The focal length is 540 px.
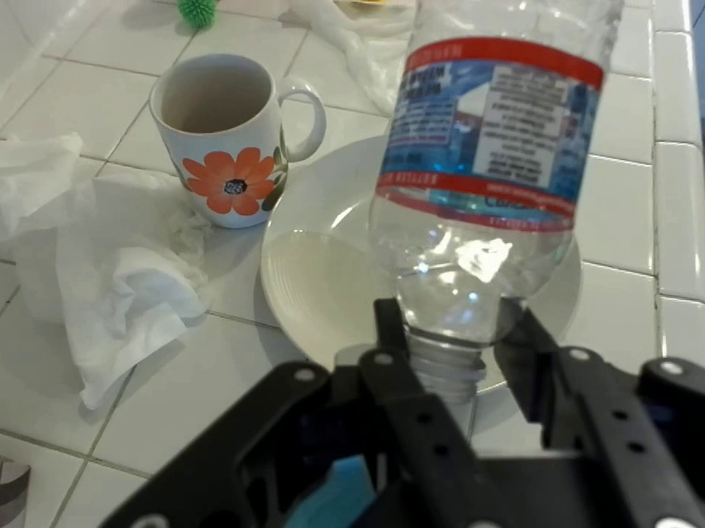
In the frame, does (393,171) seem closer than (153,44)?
Yes

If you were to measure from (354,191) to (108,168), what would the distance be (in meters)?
0.211

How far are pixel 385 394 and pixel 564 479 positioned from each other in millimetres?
35

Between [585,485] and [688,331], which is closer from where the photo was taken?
[585,485]

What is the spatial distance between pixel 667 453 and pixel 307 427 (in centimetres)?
6.6

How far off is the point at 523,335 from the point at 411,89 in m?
0.073

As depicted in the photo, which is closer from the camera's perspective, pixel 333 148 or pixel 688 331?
pixel 688 331

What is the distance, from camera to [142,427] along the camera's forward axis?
334mm

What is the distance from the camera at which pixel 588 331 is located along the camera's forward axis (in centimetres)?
36.2

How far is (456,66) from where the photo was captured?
0.137m

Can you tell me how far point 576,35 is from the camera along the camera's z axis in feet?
0.438

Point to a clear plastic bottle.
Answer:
(489,138)

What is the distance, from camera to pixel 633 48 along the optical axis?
524 mm

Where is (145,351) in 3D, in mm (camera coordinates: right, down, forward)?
(-132, 56, 341)

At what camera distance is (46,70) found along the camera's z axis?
53.0cm

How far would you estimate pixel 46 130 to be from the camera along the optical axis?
0.486m

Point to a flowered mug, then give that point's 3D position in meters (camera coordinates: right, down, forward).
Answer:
(214, 147), at (-0.086, -0.073, 0.337)

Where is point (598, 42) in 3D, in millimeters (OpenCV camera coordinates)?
(62, -56, 137)

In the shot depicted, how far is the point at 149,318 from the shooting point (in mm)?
351
